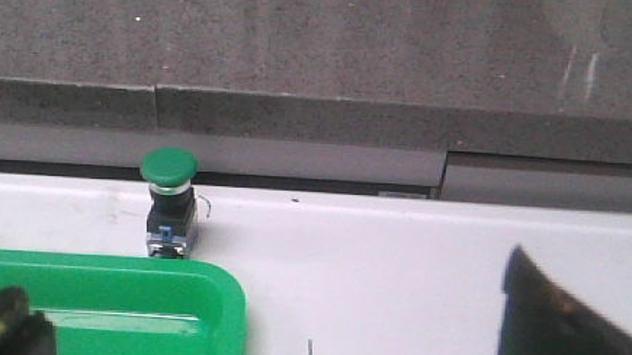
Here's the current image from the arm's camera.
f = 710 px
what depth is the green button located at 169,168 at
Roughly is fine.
Close to 48 centimeters.
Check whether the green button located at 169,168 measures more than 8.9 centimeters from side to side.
no
